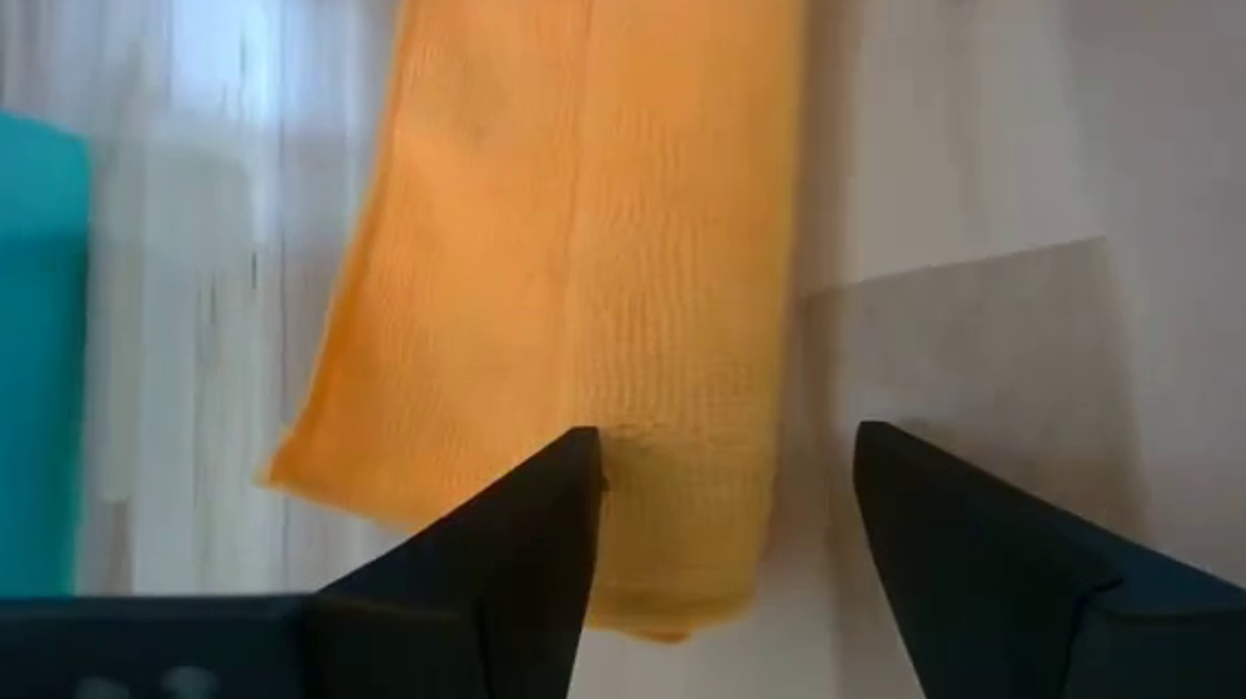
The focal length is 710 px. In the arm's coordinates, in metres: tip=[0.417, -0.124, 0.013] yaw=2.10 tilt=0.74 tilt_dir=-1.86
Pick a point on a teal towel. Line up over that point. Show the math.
Teal towel: pixel (18, 160)
Where the gripper would land: (742, 454)
Offset right in the picture: about -0.315 m
Offset up in the picture: about 0.118 m
Picture right, in the arm's axes = (cos(yaw), sin(yaw)) = (cos(2.10), sin(2.10)) = (-0.505, 0.863)
Picture up, in the arm's axes = (-sin(yaw), cos(yaw)) = (-0.863, -0.505)
Move = offset right * picture right + offset up * picture up = -0.315 * (-0.505, 0.863) + 0.118 * (-0.863, -0.505) = (0.057, -0.331) m
Goal = tip + move = (0.417, -0.124) + (0.057, -0.331) = (0.474, -0.455) m
Length of the move = sqrt(0.057^2 + (-0.331)^2) = 0.336 m
Already lined up (within 0.02 m)? 0.336 >= 0.02, so no
